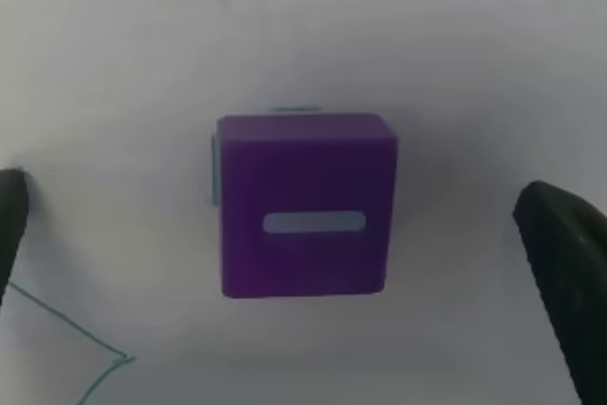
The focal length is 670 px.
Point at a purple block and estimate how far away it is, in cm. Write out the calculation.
Position in the image: (309, 164)
Opposite edges: (306, 113), (312, 295)
Span in the image = sqrt((312 - 306)^2 + (295 - 113)^2) = 182 px
Physical span: about 3.2 cm
Depth = focal length * physical span / span in the image = 670 * 3.2 / 182 = 11.8 cm
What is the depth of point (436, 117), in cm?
12.3
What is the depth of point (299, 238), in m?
0.115
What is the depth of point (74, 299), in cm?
13.5
